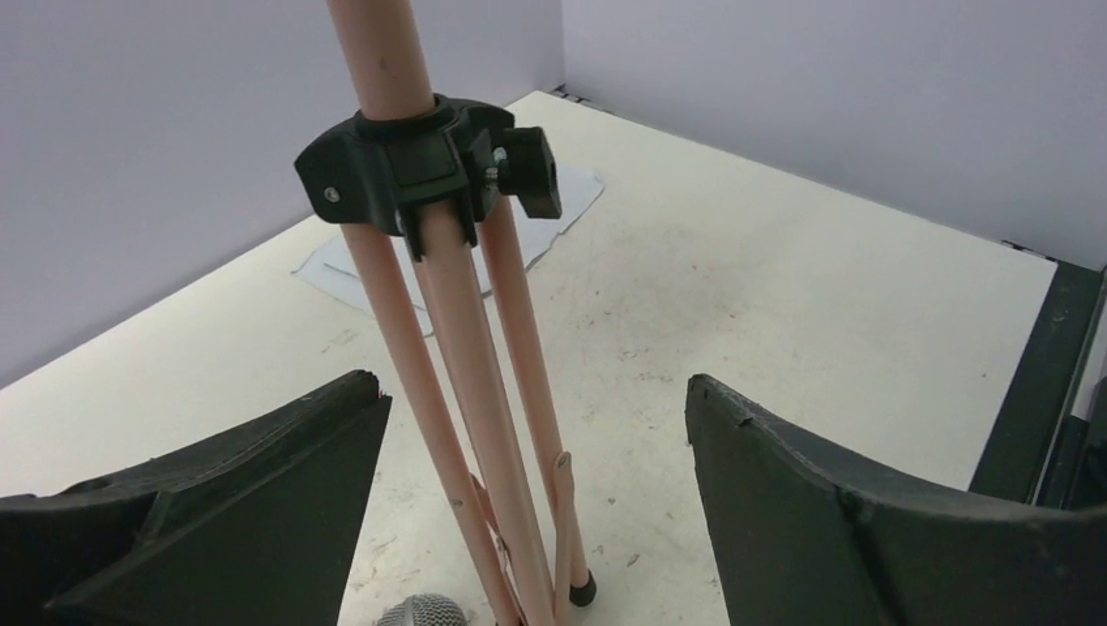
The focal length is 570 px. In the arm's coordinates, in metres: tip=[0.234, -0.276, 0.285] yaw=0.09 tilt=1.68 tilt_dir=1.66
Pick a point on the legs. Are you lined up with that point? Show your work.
Legs: at (456, 339)
Going straight down, the gripper lands: below the image
Gap right in the image ≈ -0.023 m
Gap up in the image ≈ 0.022 m
Image right, in the arm's axes = (cos(yaw), sin(yaw)) = (cos(0.09), sin(0.09)) = (0.996, 0.090)
Image up, in the arm's axes = (-sin(yaw), cos(yaw)) = (-0.090, 0.996)
Move = gap right · image right + gap up · image up = -0.023 · (0.996, 0.090) + 0.022 · (-0.090, 0.996) = (-0.025, 0.020) m
Target = tip + move = (0.234, -0.276) + (-0.025, 0.020) = (0.209, -0.256) m
Length of the move = √((-0.025)² + 0.020²) = 0.032 m
Lined up (within 0.02 m)? 0.032 ≥ 0.02, so no
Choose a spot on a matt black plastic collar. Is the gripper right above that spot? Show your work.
Matt black plastic collar: at (411, 163)
Going straight down, the gripper lands: below the image
Gap right in the image ≈ -0.027 m
Gap up in the image ≈ 0.033 m
Image right, in the arm's axes = (cos(yaw), sin(yaw)) = (cos(0.09), sin(0.09)) = (0.996, 0.090)
Image up, in the arm's axes = (-sin(yaw), cos(yaw)) = (-0.090, 0.996)
Move = gap right · image right + gap up · image up = -0.027 · (0.996, 0.090) + 0.033 · (-0.090, 0.996) = (-0.030, 0.030) m
Target = tip + move = (0.234, -0.276) + (-0.030, 0.030) = (0.204, -0.246) m
Length of the move = √((-0.030)² + 0.030²) = 0.042 m
Lined up (within 0.02 m)? 0.042 ≥ 0.02, so no
